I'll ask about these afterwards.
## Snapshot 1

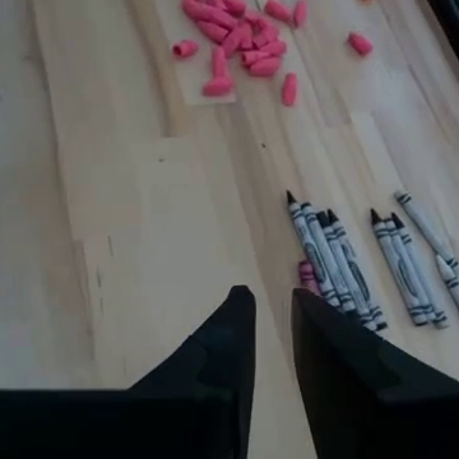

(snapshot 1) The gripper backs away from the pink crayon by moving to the left.
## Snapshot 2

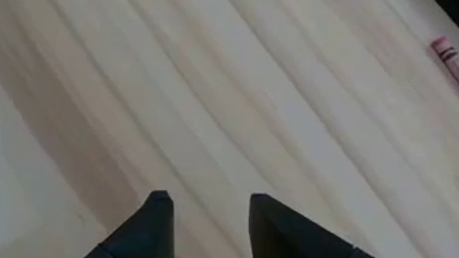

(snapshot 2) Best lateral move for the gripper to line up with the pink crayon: right.
